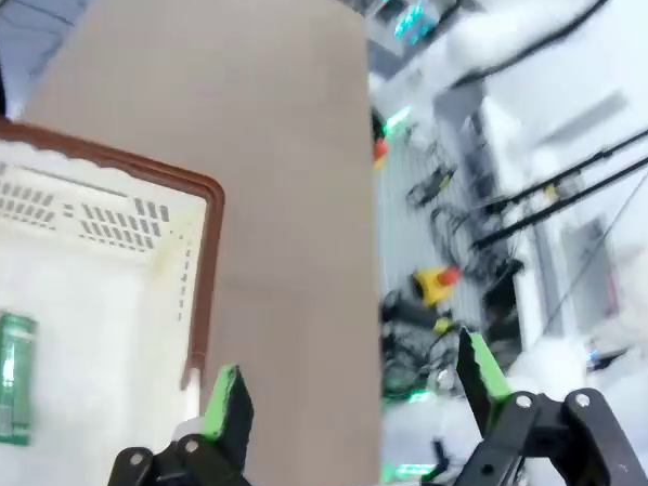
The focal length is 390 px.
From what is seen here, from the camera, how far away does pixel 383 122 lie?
973 mm

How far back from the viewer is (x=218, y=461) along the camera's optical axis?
77mm

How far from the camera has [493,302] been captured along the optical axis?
1059 millimetres

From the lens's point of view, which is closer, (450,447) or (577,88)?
(450,447)

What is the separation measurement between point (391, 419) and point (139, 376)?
474 mm

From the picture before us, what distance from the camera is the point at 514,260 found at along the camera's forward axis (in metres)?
1.013

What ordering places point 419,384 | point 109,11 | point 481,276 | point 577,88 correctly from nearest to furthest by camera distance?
point 109,11
point 419,384
point 481,276
point 577,88

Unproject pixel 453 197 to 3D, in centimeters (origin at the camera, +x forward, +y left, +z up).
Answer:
(110.6, -37.9, 13.4)

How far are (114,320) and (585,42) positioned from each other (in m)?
2.989

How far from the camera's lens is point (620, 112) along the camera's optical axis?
1771 millimetres

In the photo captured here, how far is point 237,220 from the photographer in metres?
0.536

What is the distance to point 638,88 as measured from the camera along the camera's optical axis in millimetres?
1650

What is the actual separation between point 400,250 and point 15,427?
2.679ft

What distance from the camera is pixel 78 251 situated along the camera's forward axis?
38.8 cm

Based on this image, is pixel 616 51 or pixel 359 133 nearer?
pixel 359 133

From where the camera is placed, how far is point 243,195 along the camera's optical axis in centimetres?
55.4

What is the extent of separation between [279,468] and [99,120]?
515 mm

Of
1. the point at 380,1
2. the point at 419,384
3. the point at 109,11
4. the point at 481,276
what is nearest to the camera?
the point at 109,11

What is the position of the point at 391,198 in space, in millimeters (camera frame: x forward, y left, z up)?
(946, -165, 108)

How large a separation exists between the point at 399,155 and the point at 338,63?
31.7 cm

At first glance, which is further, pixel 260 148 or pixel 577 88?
pixel 577 88

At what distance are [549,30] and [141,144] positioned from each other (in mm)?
810

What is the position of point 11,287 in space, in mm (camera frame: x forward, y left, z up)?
(328, 338, -47)
